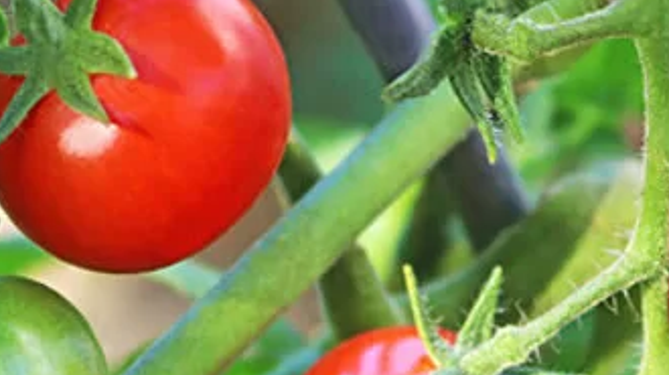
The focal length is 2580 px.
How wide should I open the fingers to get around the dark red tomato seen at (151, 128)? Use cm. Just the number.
3.2
